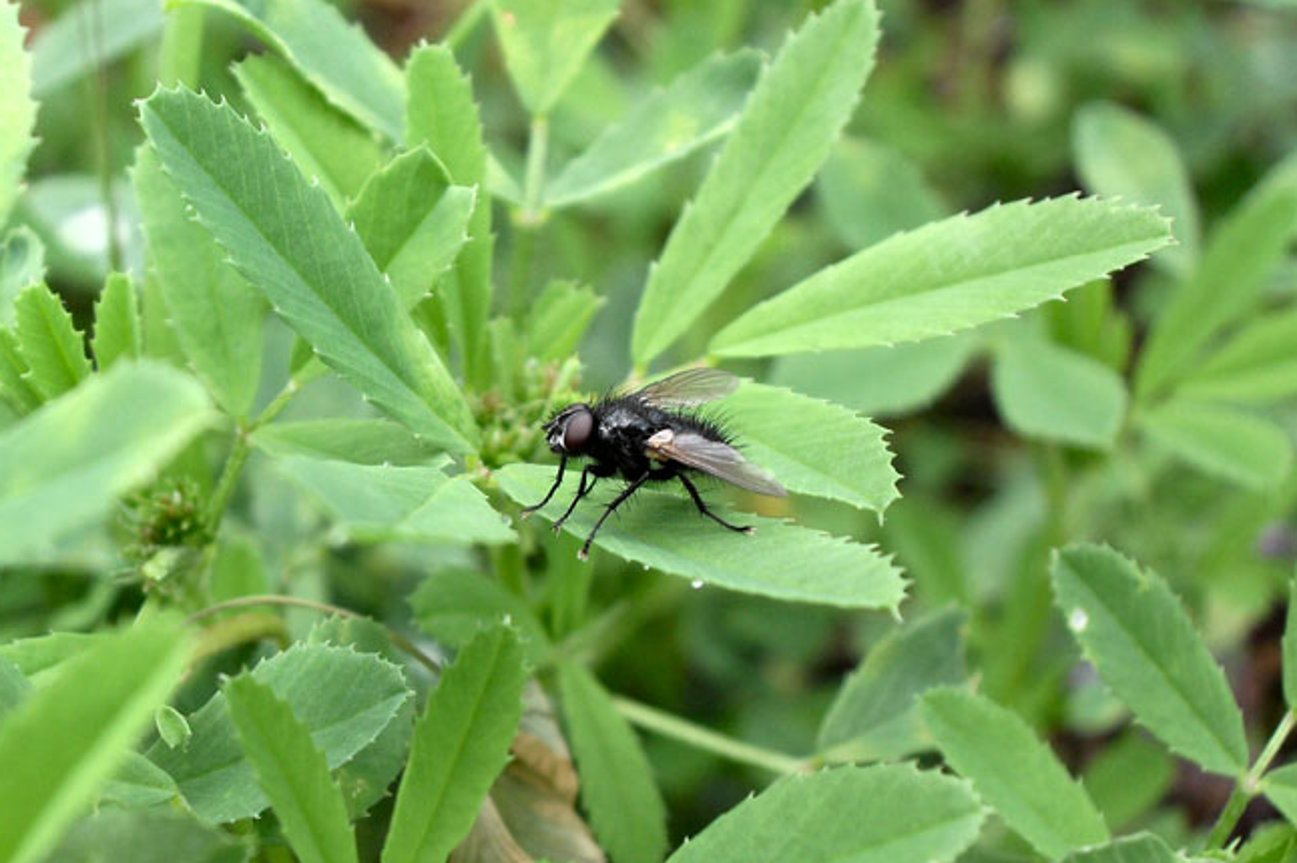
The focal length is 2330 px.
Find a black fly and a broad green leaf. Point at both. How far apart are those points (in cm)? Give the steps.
Black fly: at (651, 444), depth ≈ 12.0 cm
Broad green leaf: at (948, 277), depth ≈ 12.1 cm
Difference in the image plane ≈ 1.8 cm
Depth difference = 12.1 − 12.0 = 0.1 cm
Total distance = √(difference in the image plane² + depth difference²) = √(1.8² + 0.1²) = 1.8 cm
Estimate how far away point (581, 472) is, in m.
0.121
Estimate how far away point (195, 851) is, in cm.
9.9
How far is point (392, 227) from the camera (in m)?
0.115
